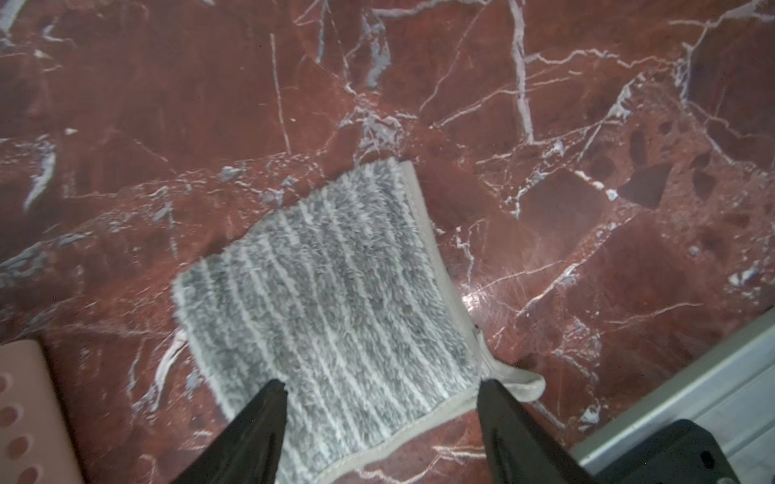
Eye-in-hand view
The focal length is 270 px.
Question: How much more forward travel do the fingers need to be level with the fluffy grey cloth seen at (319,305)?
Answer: 4.9 cm

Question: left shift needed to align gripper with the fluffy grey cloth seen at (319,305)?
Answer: Yep

